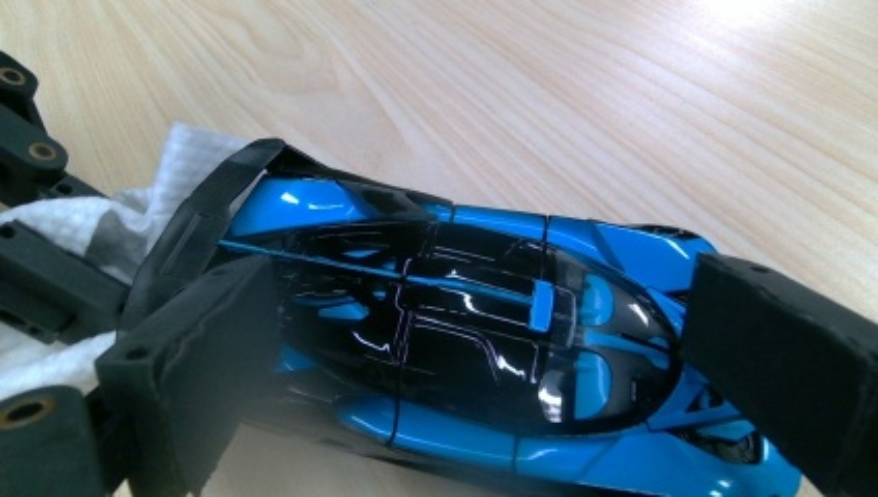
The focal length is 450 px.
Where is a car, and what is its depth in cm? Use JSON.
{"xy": [483, 322], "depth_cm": 8.9}
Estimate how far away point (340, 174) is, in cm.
12.1
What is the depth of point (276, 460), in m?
0.108
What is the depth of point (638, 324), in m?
0.098
